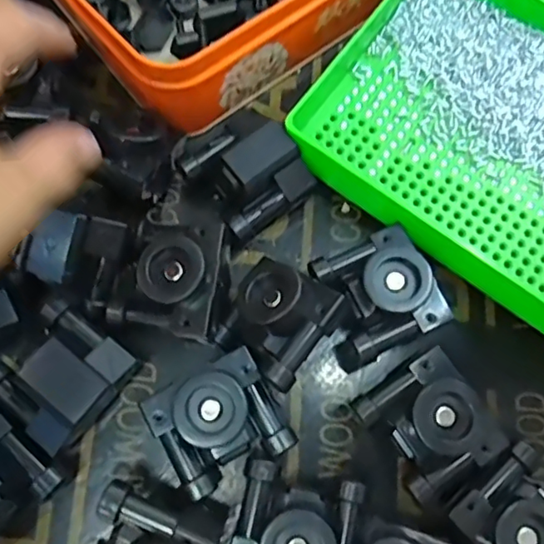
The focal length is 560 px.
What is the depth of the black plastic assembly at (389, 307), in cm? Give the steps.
Opposite edges: (335, 356), (448, 304)
True size: about 5.9 cm
Size in pixels = sqrt((448 - 335)^2 + (356 - 304)^2) = 124 px
Distance from the camera = focal length * true size / size in pixels = 560 * 5.9 / 124 = 26.6 cm
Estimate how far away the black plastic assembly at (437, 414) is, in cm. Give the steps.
Opposite edges: (394, 372), (469, 477)
True size: about 6.0 cm
Size in pixels = sqrt((469 - 394)^2 + (477 - 372)^2) = 129 px
Distance from the camera = focal length * true size / size in pixels = 560 * 6.0 / 129 = 26.0 cm
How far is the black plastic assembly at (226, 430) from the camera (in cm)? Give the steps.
Opposite edges: (168, 457), (271, 398)
True size: about 5.4 cm
Size in pixels = sqrt((271 - 168)^2 + (457 - 398)^2) = 119 px
Distance from the camera = focal length * true size / size in pixels = 560 * 5.4 / 119 = 25.4 cm
